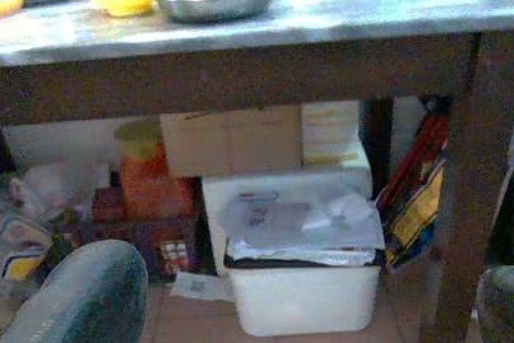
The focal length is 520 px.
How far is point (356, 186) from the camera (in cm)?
117.4
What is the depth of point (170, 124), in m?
1.114
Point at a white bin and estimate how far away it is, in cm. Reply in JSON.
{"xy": [276, 314], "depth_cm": 112.4}
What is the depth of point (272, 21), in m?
0.592
